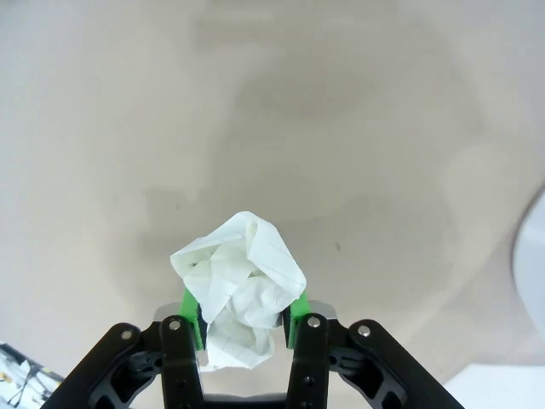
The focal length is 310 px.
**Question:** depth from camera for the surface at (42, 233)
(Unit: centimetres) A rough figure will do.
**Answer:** It's 18 centimetres away.

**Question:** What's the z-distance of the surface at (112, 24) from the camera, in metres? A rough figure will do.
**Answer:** About 0.11 metres from the camera.

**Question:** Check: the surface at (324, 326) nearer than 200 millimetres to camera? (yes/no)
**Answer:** Yes

